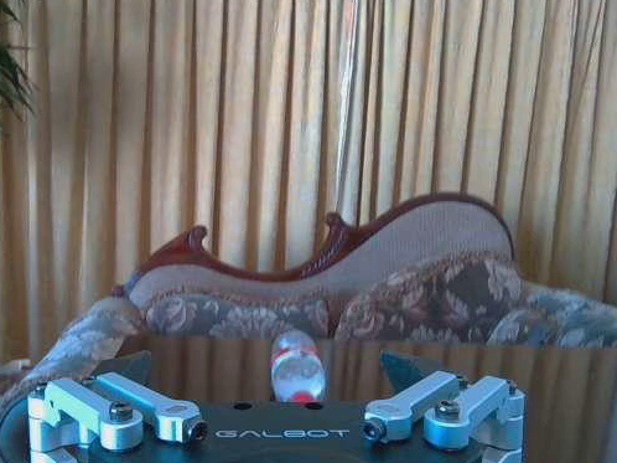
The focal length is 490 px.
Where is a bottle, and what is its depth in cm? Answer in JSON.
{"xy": [296, 368], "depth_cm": 59.8}
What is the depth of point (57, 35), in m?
2.385
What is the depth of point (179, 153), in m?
2.504
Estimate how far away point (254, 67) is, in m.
2.467
